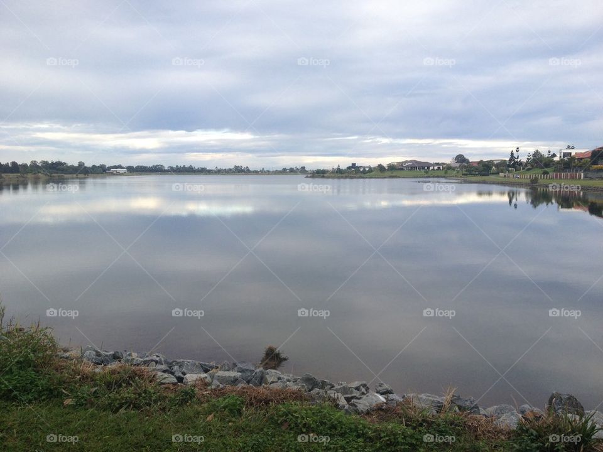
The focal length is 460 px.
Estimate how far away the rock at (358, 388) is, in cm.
620.3
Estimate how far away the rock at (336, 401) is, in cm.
516.8
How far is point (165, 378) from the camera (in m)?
5.475
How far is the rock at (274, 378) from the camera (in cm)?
623.8
